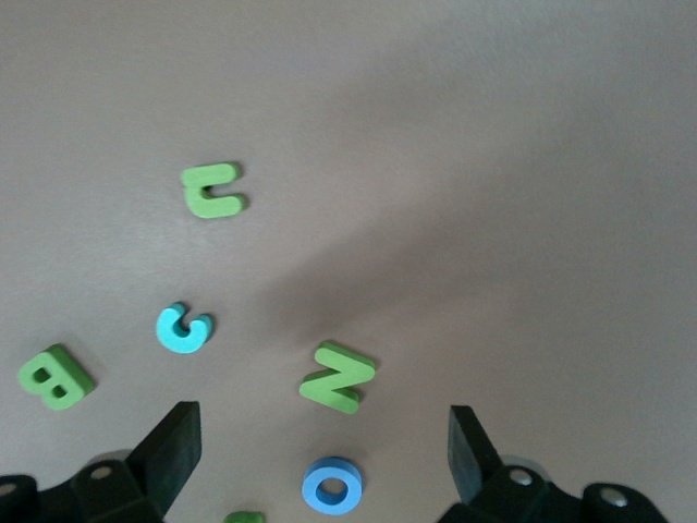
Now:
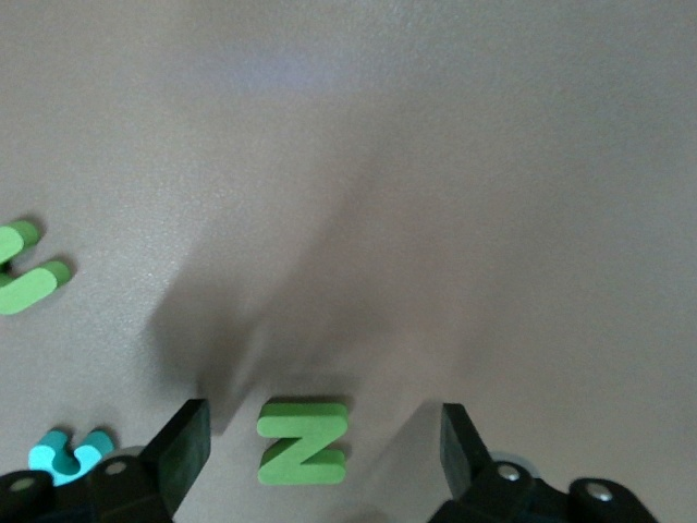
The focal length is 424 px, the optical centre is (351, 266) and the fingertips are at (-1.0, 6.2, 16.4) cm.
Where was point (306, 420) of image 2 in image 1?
[349, 361]
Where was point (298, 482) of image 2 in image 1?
[324, 402]
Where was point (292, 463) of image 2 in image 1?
[326, 387]
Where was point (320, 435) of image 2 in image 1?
[354, 375]
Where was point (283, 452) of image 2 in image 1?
[323, 378]
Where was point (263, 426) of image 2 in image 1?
[319, 354]
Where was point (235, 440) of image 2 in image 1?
[294, 358]
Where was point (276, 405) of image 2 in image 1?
[331, 344]
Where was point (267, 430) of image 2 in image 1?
[321, 358]
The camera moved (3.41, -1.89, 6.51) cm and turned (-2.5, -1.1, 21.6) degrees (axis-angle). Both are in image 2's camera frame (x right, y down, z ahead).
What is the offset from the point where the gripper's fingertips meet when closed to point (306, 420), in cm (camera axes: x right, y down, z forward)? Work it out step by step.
In image 1: (349, 361)
Lens distortion: small
With the camera's turn undone = (349, 361) rotated by (2.5, 1.1, -21.6) degrees = (388, 335)
Disparity in y = 335 - 420 = -85 px
Pixels from centre = 335 - 266 = 69 px
Depth = (focal length * move down - pixels from centre * move ahead) / disparity = (424 * (-1.89) - 69 * 6.51) / (-85) = (-801.36 - 449.19) / (-85) = -1250.55 / (-85) = 14.7 cm
Right of the camera = (x - centre x) * depth / focal length = (306 - 351) * 14.7 / 424 = -1.6 cm
Down from the camera = (y - centre y) * depth / focal length = (420 - 266) * 14.7 / 424 = 5.3 cm
From the fingertips = (right, down, depth) - fingertips = (-1.6, 5.3, 14.7) - (-1.0, 6.2, 16.4) = (-0.6, -0.9, -1.7) cm
Is that point where the fingertips would close? maybe
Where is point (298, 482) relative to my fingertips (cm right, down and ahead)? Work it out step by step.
In image 1: (324, 402)
Lens distortion: small
With the camera's turn undone = (324, 402) rotated by (2.5, 1.1, -21.6) degrees = (380, 381)
Disparity in y = 381 - 482 = -101 px
Pixels from centre = 381 - 266 = 115 px
Depth = (focal length * move down - pixels from centre * move ahead) / disparity = (424 * (-1.89) - 115 * 6.51) / (-101) = (-801.36 - 748.65) / (-101) = -1550.01 / (-101) = 15.3 cm
Right of the camera = (x - centre x) * depth / focal length = (298 - 351) * 15.3 / 424 = -1.9 cm
Down from the camera = (y - centre y) * depth / focal length = (482 - 266) * 15.3 / 424 = 7.8 cm
From the fingertips = (right, down, depth) - fingertips = (-1.9, 7.8, 15.3) - (-1.0, 6.2, 16.4) = (-0.9, 1.6, -1.1) cm
Is that point where the fingertips would close? maybe
